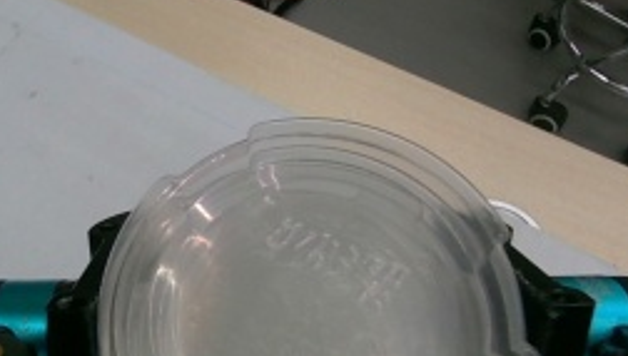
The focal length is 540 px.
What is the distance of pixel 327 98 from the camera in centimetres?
32.1

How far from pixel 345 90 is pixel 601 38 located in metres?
1.123

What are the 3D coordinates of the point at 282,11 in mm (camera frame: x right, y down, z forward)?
(-77, -384, 1291)

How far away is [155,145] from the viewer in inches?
11.18

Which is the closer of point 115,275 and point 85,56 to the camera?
point 115,275

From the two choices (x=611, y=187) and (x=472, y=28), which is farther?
(x=472, y=28)

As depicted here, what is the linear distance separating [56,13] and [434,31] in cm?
108.4

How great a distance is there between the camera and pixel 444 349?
3.23 inches

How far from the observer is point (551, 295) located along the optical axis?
0.278 feet

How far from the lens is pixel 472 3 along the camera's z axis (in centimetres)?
134.7

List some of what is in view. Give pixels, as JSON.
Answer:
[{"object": "round clear plastic lid", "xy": [320, 324]}]

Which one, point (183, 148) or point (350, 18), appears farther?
point (350, 18)

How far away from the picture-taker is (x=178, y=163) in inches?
11.02

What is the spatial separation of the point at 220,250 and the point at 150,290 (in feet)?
0.041

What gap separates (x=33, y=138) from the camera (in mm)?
281

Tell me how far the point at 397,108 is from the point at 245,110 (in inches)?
3.44

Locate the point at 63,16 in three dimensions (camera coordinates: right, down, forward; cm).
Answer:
(-15.5, -10.1, 32.6)

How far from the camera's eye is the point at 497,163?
310 millimetres
